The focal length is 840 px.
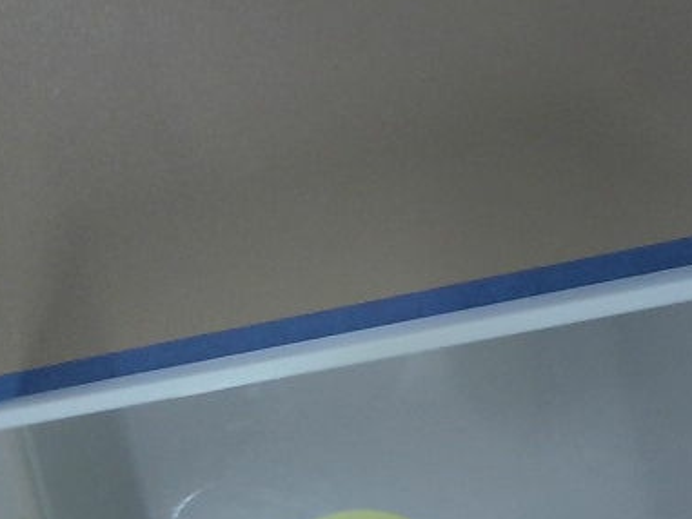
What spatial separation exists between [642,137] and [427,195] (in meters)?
0.070

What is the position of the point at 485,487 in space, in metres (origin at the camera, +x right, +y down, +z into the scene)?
(0.047, 0.077, 0.280)

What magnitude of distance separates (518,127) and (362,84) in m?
0.053

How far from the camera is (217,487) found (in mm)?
301

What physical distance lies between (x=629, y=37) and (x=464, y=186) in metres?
0.069

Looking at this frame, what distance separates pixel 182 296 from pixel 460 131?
110 millimetres

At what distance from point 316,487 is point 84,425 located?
8.7 centimetres

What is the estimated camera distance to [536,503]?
0.905 feet

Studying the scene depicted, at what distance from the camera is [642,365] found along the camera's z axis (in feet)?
0.868

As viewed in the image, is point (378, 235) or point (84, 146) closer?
point (378, 235)

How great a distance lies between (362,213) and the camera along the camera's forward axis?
28.2cm

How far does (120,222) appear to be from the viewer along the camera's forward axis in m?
0.302

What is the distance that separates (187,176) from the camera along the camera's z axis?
0.969ft

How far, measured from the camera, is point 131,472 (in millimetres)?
308

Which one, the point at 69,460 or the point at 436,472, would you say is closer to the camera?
the point at 436,472

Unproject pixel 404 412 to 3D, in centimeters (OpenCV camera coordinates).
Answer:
(2.0, 5.2, 28.4)

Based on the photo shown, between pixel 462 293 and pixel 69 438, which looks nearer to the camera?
pixel 462 293

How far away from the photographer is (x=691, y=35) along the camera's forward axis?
25.5cm

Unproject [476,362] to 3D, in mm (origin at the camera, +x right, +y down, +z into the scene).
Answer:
(43, 34, 277)

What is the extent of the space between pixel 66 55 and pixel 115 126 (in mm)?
29

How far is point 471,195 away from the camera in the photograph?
0.274 metres
